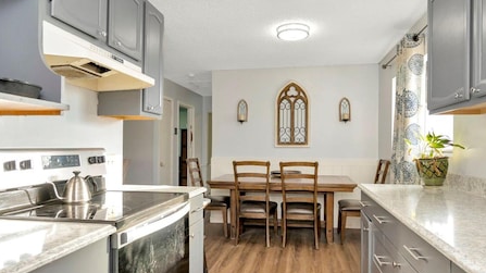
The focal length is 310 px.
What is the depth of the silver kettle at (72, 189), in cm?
161.4
